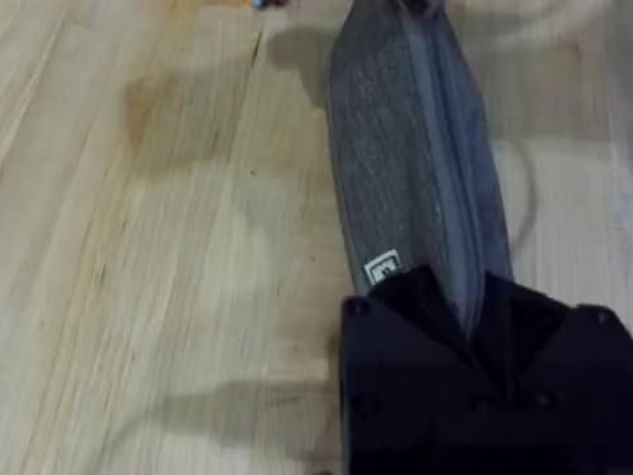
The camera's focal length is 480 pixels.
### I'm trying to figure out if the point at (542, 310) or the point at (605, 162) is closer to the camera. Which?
The point at (542, 310).

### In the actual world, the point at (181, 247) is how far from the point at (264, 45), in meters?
About 0.149 meters.

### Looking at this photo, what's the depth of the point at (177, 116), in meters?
About 0.307 meters.

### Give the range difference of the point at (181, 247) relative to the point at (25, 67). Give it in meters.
About -0.051 meters.

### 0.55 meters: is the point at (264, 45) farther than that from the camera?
No.

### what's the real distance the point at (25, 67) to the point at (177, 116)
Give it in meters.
About 0.113 meters.

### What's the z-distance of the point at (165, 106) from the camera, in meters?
About 0.310 meters.

